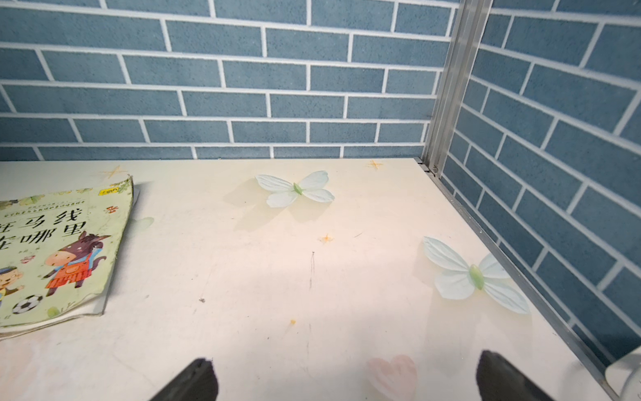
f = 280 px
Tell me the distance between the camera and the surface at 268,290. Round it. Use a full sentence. In this image, the depth of the surface at 268,290 is roughly 25 cm.
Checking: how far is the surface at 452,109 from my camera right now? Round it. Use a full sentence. In this image, the depth of the surface at 452,109 is roughly 46 cm.
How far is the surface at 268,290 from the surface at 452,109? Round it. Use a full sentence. The surface at 268,290 and the surface at 452,109 are 41 cm apart.
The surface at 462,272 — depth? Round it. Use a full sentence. The camera is separated from the surface at 462,272 by 28 cm.
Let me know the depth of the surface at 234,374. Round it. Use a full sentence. The picture puts the surface at 234,374 at a depth of 20 cm.
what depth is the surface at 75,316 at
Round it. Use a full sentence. From where the picture was taken, the surface at 75,316 is about 22 cm away.
